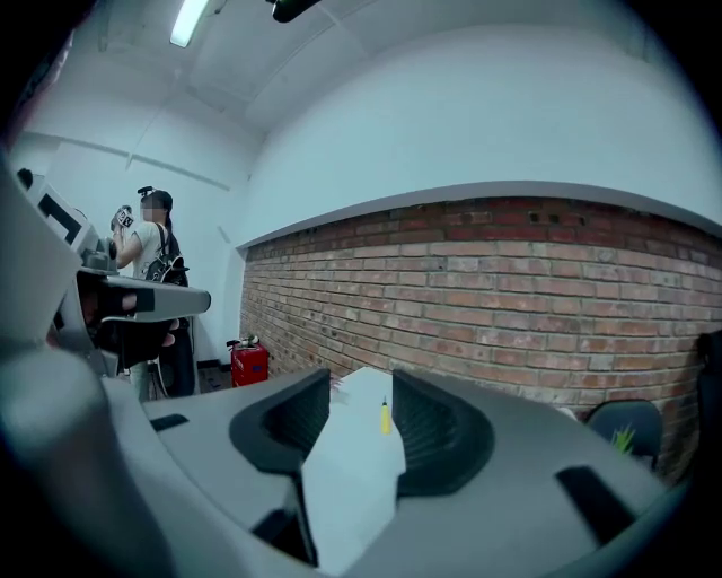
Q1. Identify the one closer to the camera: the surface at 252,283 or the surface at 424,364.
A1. Looking at the surface at 252,283 and the surface at 424,364, what sits nearer the lens is the surface at 424,364.

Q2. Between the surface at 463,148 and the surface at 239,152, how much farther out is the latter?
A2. Depth-wise, the surface at 239,152 exceeds the surface at 463,148 by 108.5 centimeters.

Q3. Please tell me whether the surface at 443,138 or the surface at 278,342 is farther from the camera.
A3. From the camera's viewpoint, the farther of the surface at 443,138 and the surface at 278,342 is the surface at 278,342.

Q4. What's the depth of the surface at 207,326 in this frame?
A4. Seen from the camera, the surface at 207,326 lies at a depth of 145.9 centimeters.

